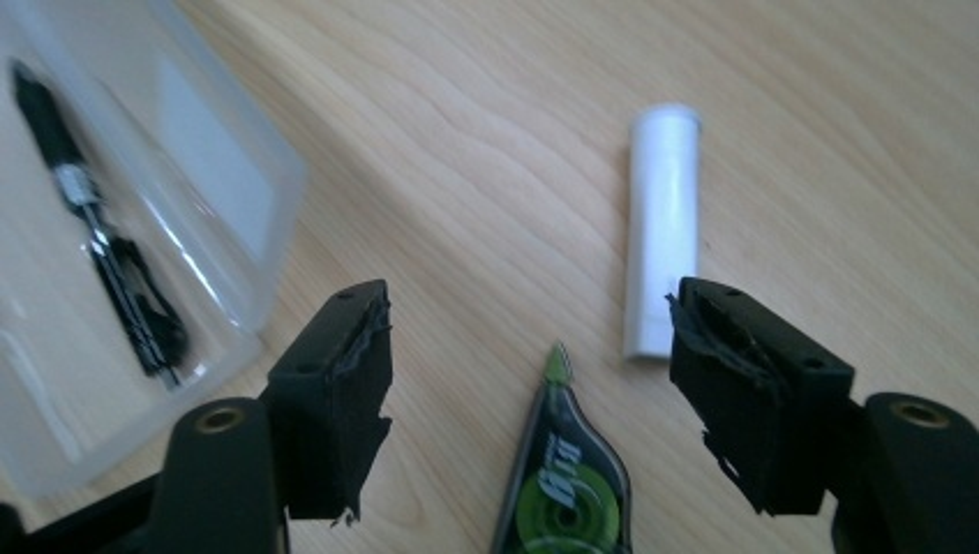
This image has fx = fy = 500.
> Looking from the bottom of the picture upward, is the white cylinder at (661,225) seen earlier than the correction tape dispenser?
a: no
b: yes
a
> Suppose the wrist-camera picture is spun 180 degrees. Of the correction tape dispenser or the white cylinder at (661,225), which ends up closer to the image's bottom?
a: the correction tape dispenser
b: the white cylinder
b
